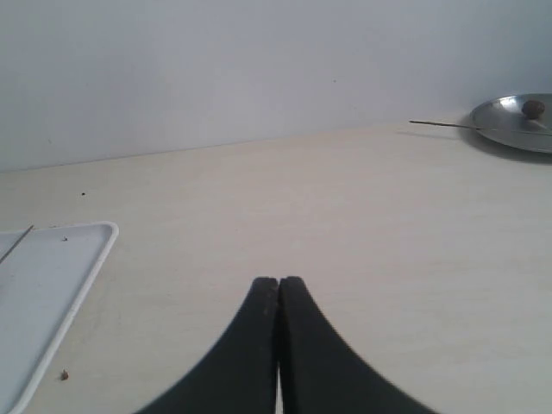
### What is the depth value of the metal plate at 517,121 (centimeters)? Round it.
About 64 centimeters

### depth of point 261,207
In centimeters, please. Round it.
About 51 centimeters

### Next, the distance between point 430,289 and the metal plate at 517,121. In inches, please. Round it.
About 16 inches

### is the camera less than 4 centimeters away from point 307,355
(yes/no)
No

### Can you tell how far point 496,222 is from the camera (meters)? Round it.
About 0.44 meters

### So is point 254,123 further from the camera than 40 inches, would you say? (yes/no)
No

